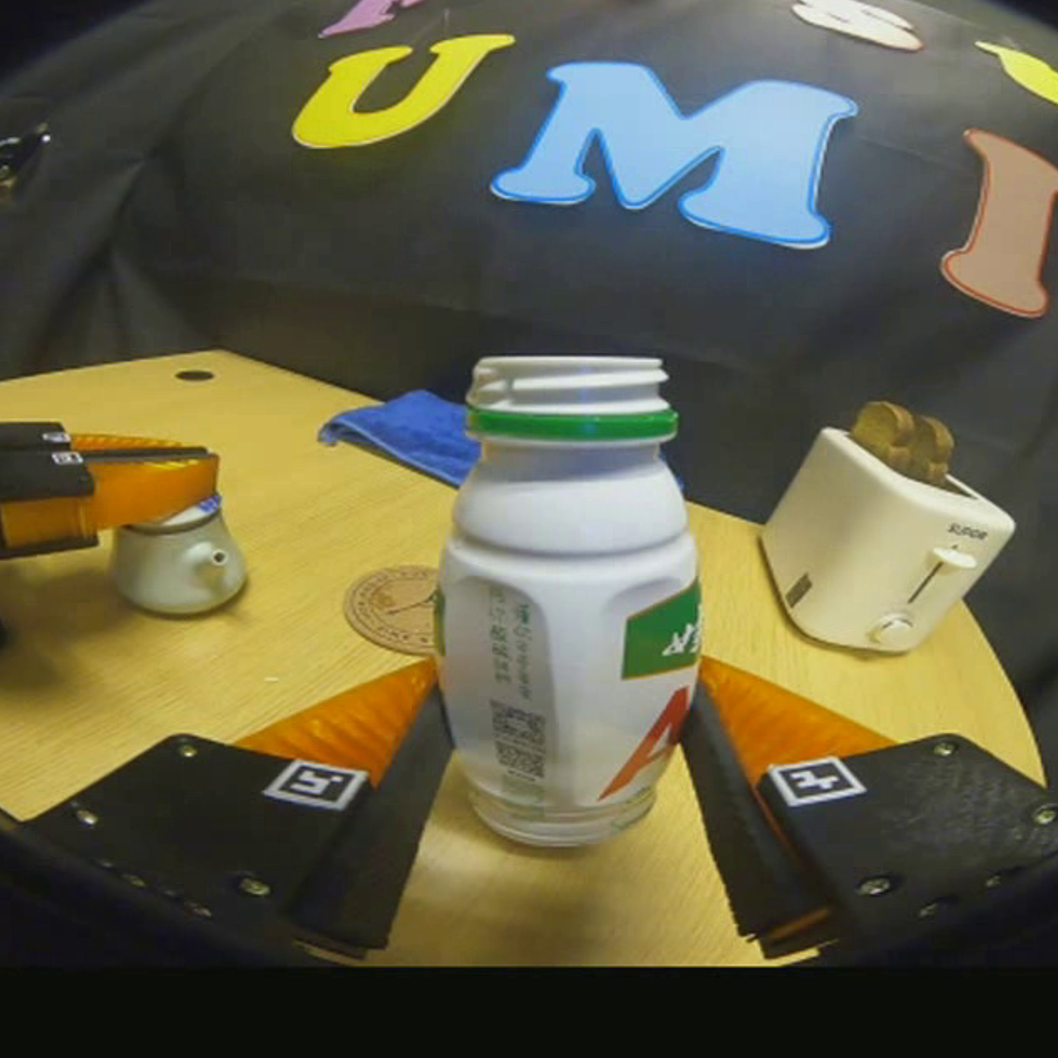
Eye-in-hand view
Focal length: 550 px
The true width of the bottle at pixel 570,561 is 52 millimeters.
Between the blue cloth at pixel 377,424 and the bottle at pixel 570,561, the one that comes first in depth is the bottle.
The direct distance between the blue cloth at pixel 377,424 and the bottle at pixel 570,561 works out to 451 millimeters.
